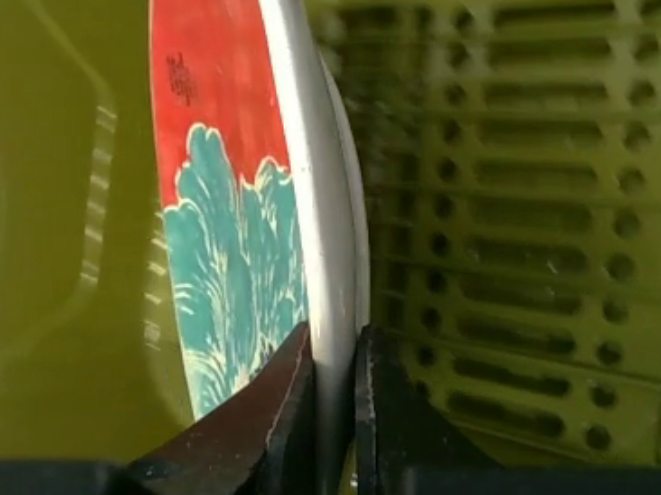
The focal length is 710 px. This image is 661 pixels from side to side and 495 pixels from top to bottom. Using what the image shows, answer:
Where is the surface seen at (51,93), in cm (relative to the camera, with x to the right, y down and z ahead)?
(-13.1, -7.2, 34.0)

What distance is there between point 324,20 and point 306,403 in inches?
10.36

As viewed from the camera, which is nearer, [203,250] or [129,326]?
[203,250]

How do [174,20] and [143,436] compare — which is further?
[143,436]

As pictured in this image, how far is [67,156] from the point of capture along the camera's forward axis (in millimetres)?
353

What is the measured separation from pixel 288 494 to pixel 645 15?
230mm

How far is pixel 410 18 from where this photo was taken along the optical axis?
0.31 metres

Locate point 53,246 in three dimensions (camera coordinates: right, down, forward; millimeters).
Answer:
(-135, 0, 353)

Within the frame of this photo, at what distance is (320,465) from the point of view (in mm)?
119

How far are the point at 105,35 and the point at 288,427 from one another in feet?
0.99

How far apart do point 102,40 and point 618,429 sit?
287mm

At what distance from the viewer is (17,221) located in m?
0.34

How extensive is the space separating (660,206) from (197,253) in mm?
165

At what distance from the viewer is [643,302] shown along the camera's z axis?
0.24 meters

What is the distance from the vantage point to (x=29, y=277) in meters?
0.34

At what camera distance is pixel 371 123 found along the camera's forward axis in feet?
1.05

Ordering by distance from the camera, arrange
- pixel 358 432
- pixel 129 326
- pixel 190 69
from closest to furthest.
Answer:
1. pixel 358 432
2. pixel 190 69
3. pixel 129 326

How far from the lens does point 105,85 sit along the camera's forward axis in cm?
35.9

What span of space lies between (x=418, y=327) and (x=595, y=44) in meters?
0.13

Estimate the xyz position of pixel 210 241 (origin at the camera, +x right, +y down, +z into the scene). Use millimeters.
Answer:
(-41, -2, 245)

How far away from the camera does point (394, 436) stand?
0.280 ft

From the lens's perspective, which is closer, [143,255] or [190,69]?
[190,69]

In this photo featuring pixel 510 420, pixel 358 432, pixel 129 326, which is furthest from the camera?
pixel 129 326
